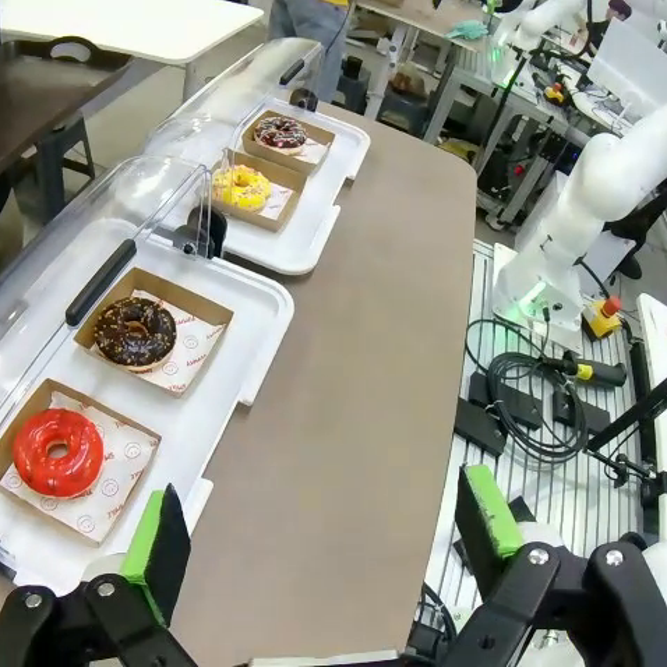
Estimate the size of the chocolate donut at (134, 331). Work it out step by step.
True span: about 9.1 cm
Edges: (101, 315), (171, 350)
Span in the image = sqrt((171 - 101)^2 + (350 - 315)^2) = 78 px
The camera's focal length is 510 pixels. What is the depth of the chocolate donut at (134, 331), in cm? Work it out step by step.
Distance from the camera = focal length * true span / span in the image = 510 * 9.1 / 78 = 59.5 cm
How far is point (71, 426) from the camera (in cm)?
46.9
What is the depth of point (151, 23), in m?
1.195
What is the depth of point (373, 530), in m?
0.510
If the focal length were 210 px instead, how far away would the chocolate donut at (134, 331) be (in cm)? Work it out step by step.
Distance from the camera = focal length * true span / span in the image = 210 * 9.1 / 78 = 24.5 cm
